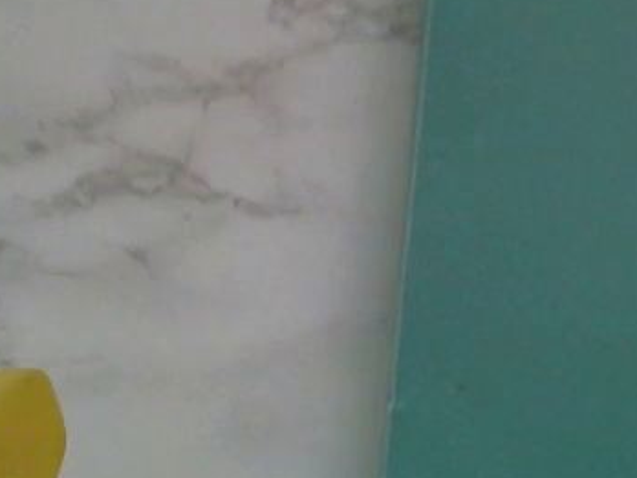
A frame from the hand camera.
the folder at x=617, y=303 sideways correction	73 millimetres to the right.
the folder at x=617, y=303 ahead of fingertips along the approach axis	145 millimetres.
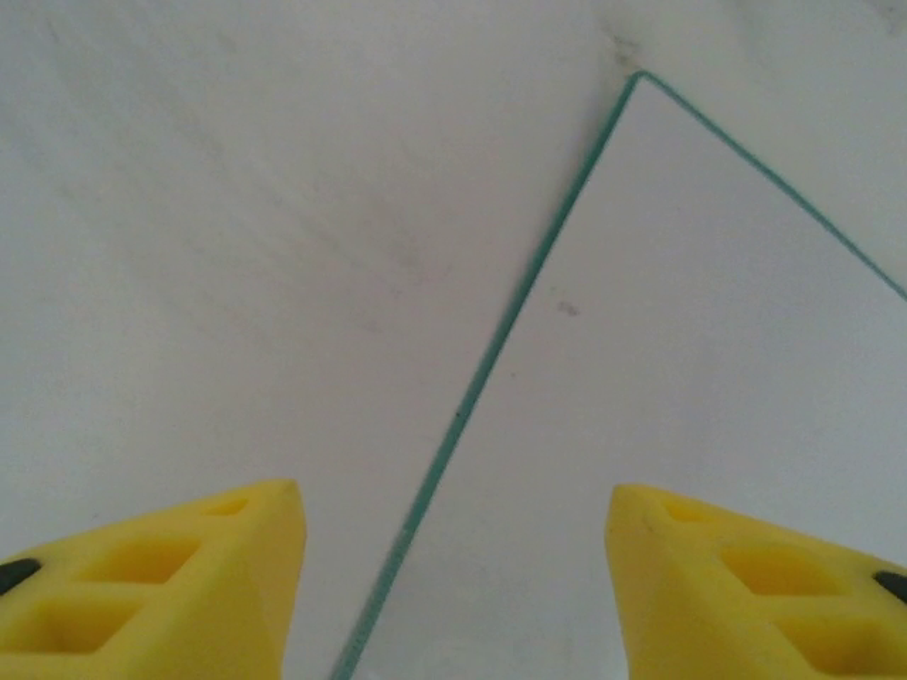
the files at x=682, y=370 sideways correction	71 millimetres to the right.
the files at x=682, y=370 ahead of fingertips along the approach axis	81 millimetres.
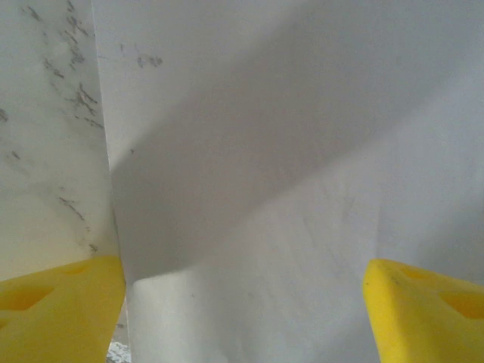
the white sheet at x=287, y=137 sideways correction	16 millimetres to the right.
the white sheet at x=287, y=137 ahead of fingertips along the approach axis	36 millimetres.
